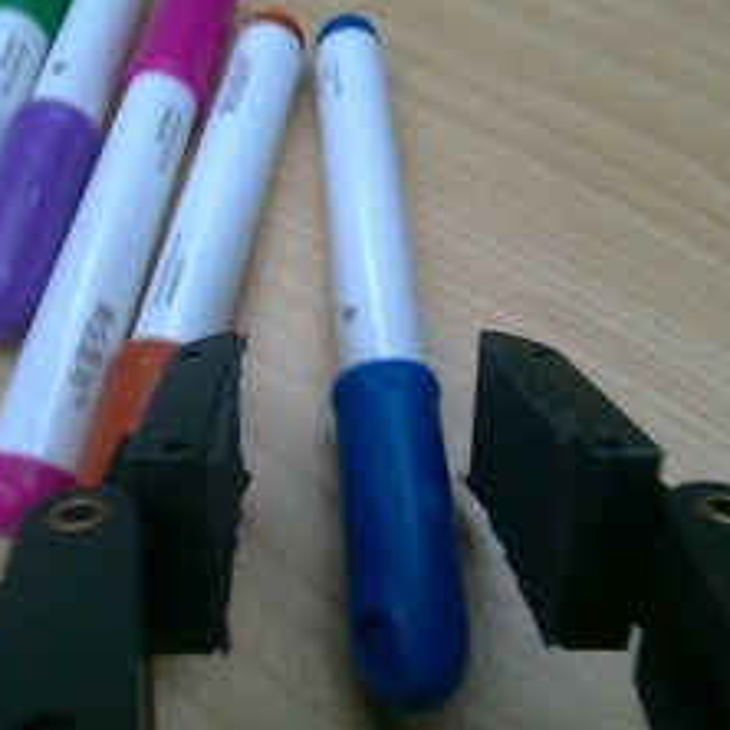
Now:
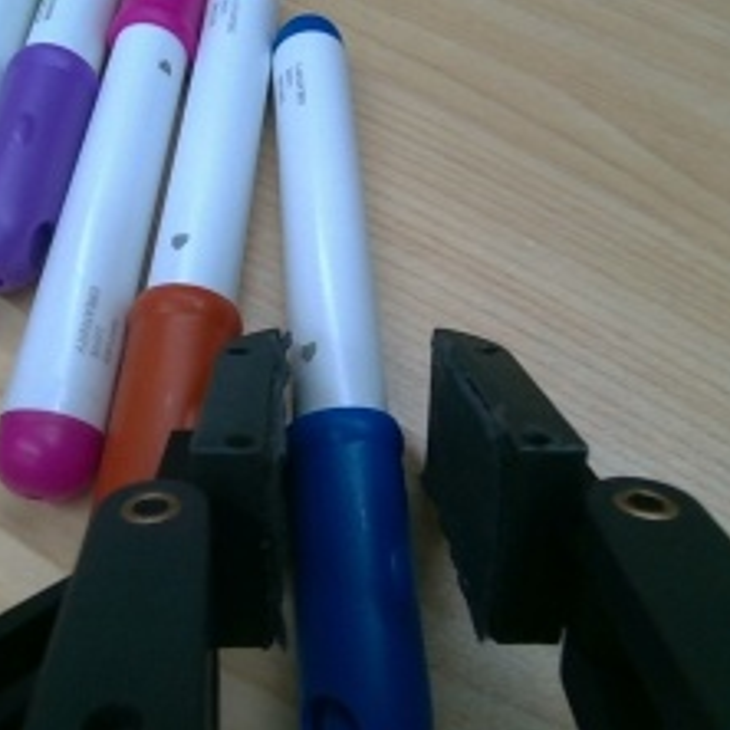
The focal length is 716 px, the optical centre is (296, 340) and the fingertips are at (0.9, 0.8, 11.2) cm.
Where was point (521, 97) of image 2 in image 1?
[653, 167]
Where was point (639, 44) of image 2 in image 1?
out of view
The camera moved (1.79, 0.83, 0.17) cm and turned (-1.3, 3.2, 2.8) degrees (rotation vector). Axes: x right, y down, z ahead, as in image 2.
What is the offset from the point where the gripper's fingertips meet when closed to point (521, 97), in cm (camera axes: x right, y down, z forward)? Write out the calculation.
In image 1: (653, 167)
Lens distortion: small
Without the rotation = (653, 167) rotated by (1.3, -3.2, -2.8) degrees = (597, 138)
Disparity in x = 597 - 521 = 76 px
Pixels from centre = 597 - 296 = 301 px
Depth = (focal length * move right - pixels from centre * move ahead) / disparity = (716 * 1.79 - 301 * 0.17) / 76 = (1281.64 - 51.17) / 76 = 1230.47 / 76 = 16.2 cm
Right of the camera = (x - centre x) * depth / focal length = (521 - 296) * 16.2 / 716 = 5.1 cm
Down from the camera = (y - centre y) * depth / focal length = (97 - 340) * 16.2 / 716 = -5.5 cm
From the fingertips = (right, down, depth) - fingertips = (5.1, -5.5, 16.2) - (0.9, 0.8, 11.2) = (4.2, -6.3, 5.0) cm
Between the fingers? no
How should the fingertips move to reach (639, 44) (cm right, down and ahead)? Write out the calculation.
In image 1: out of view, so can't triangulate
Depth by eye ≈ 16.6 cm
Right of the camera = (x - centre x) * depth / focal length = (639 - 296) * 16.6 / 716 = 8.0 cm
Down from the camera = (y - centre y) * depth / focal length = (44 - 340) * 16.6 / 716 = -6.9 cm
From the fingertips = (right, down, depth) - fingertips = (8.0, -6.9, 16.6) - (0.9, 0.8, 11.2) = (7.1, -7.7, 5.4) cm
Between the fingers? no
